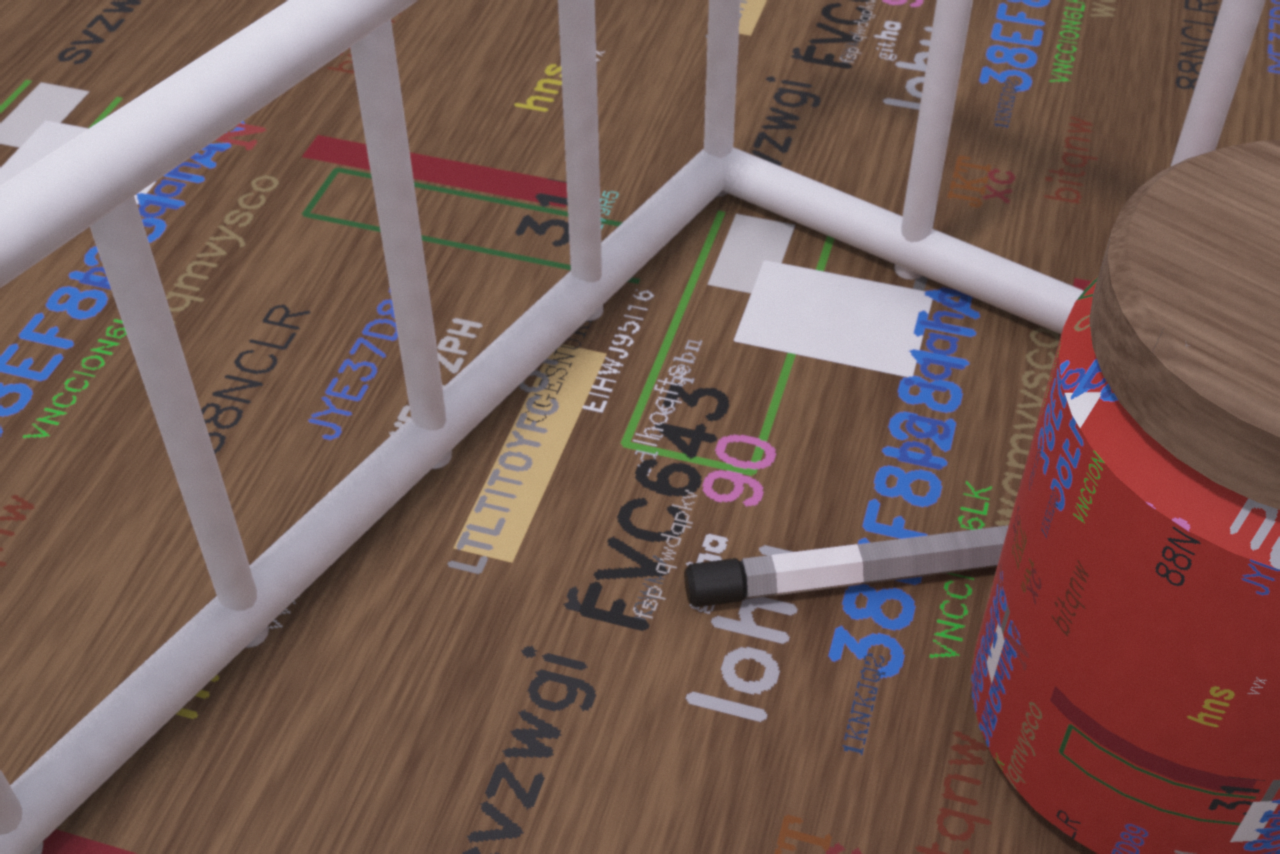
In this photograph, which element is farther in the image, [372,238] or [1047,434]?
[372,238]

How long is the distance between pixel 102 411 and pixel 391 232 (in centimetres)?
9.3

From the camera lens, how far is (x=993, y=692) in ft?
0.81

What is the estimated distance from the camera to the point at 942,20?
29.5 cm

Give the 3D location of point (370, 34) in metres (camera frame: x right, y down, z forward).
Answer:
(-0.041, -0.059, 0.231)

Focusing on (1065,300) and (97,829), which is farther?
(1065,300)

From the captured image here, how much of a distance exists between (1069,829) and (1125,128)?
0.20m

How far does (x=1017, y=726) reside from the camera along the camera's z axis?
24.1 cm

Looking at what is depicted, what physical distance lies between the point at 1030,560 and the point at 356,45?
0.418ft

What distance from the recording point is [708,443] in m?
0.31

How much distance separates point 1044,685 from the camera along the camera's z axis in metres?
0.23

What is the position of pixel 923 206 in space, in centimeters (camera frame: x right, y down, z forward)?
(6.1, -4.7, 32.7)

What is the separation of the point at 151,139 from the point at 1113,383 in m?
0.13

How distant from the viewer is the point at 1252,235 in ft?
0.64

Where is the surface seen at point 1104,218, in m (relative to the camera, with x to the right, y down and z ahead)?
(0.108, -0.049, 0.357)

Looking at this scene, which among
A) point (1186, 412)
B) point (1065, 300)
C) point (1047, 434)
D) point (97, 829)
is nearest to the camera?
point (1186, 412)

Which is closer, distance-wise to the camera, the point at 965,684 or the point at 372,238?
the point at 965,684

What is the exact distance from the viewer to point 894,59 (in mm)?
401

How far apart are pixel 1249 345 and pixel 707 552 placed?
0.13m

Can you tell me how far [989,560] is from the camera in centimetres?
28.2

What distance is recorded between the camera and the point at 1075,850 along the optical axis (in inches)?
9.77

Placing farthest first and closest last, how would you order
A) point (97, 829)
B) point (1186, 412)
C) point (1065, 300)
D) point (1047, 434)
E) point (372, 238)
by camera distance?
point (372, 238), point (1065, 300), point (97, 829), point (1047, 434), point (1186, 412)

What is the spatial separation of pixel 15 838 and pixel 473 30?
248mm
